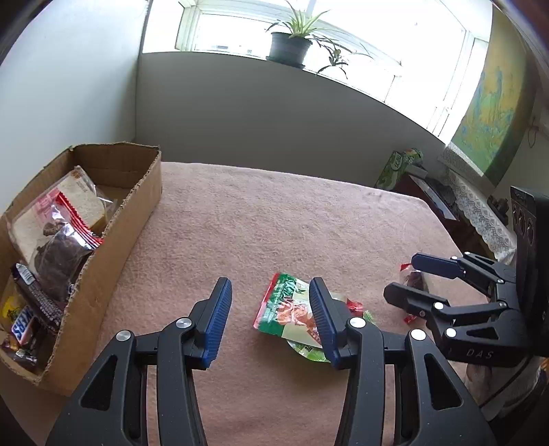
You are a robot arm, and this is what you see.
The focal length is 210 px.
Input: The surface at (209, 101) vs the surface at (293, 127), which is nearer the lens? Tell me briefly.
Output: Should be the surface at (209, 101).
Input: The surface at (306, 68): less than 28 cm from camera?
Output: No.
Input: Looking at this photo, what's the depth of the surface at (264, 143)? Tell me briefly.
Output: Looks like 74.1 cm.
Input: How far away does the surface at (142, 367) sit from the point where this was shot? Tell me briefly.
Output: 6.1 cm.
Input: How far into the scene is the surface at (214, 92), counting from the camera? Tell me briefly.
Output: Depth: 56.9 cm.
